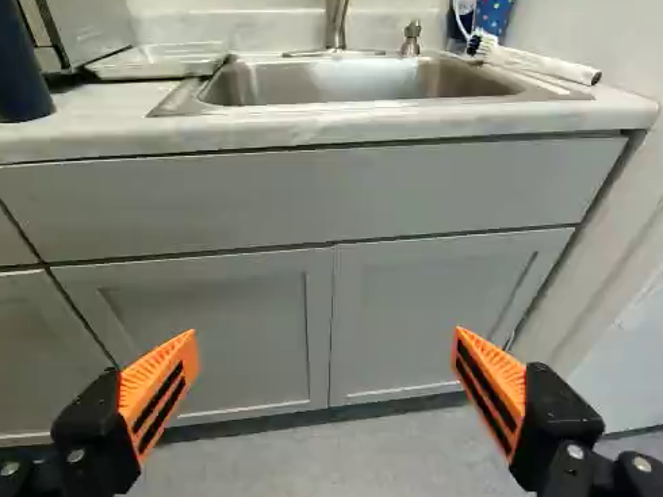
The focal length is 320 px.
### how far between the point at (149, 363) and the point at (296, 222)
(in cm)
38.0 cm

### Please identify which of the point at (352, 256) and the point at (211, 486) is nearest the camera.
the point at (352, 256)

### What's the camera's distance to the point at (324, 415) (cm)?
96.7 cm

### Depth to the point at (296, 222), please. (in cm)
50.8 cm

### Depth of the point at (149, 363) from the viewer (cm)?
14.0 cm

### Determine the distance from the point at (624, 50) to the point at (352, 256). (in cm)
55.0 cm

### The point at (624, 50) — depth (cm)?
53.7 cm

